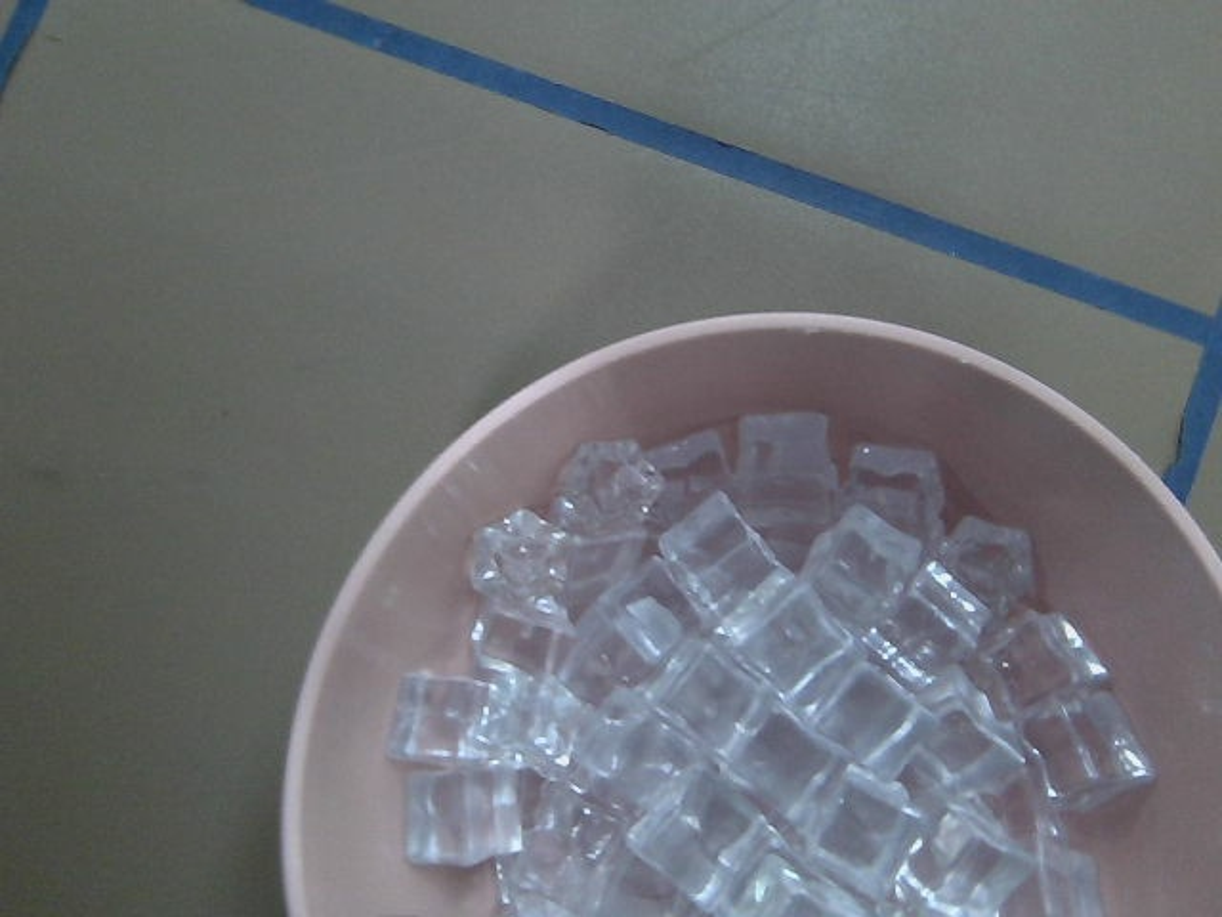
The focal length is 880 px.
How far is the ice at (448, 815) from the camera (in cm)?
21.8
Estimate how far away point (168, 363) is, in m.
0.28
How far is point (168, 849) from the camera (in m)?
0.27
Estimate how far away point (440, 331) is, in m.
0.28
